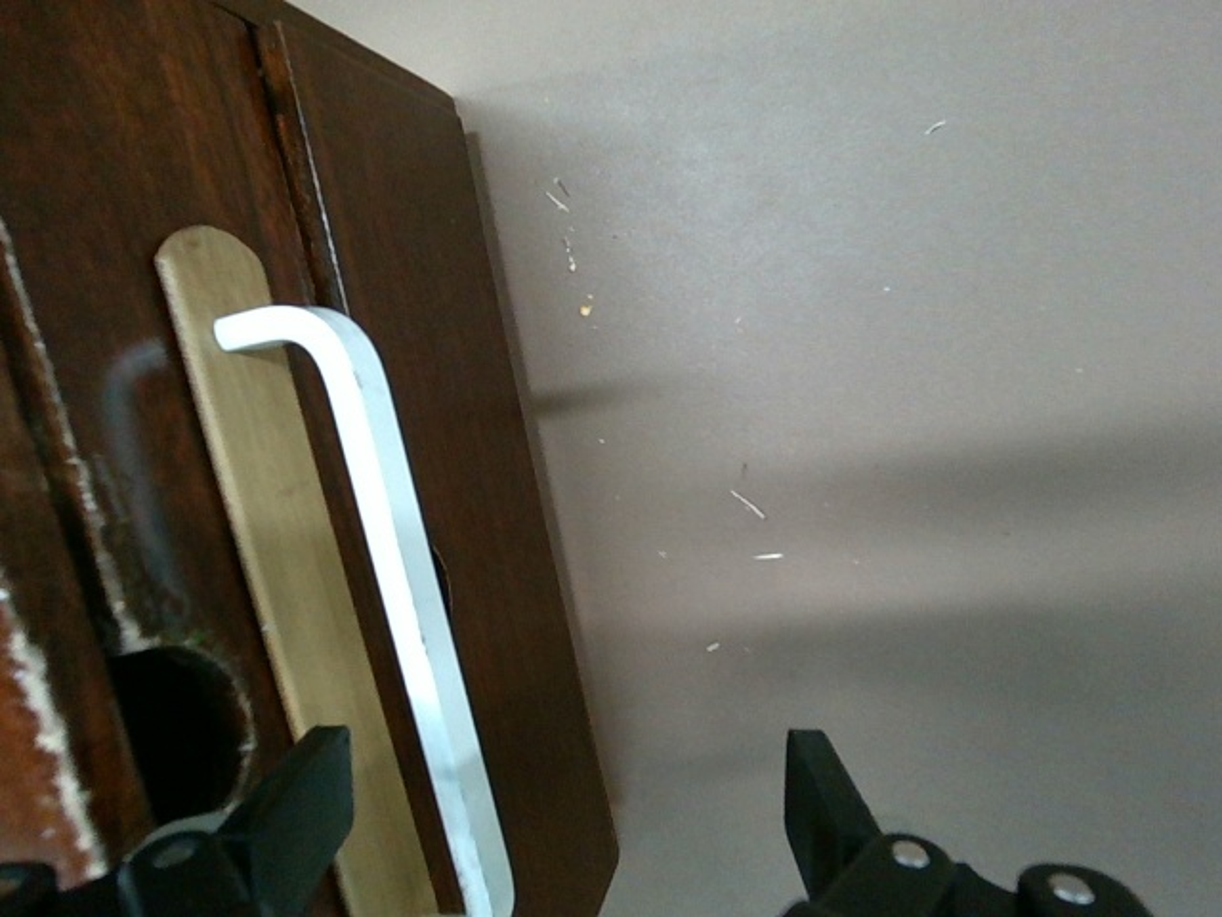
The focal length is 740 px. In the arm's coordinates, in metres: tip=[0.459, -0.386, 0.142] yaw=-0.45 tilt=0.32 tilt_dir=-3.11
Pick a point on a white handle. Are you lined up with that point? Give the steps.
White handle: at (329, 335)
Spot straight below the gripper: (695, 534)
Gap right in the image ≈ -0.050 m
Gap up in the image ≈ 0.090 m
Image right, in the arm's axes = (cos(yaw), sin(yaw)) = (cos(-0.45), sin(-0.45)) = (0.900, -0.435)
Image up, in the arm's axes = (-sin(yaw), cos(yaw)) = (0.435, 0.900)
Move = gap right × image right + gap up × image up = -0.050 × (0.900, -0.435) + 0.090 × (0.435, 0.900) = (-0.006, 0.103) m
Target = tip + move = (0.459, -0.386) + (-0.006, 0.103) = (0.453, -0.283) m
Distance to move = √((-0.006)² + 0.103²) = 0.103 m
Lined up (within 0.02 m)? 0.103 ≥ 0.02, so no
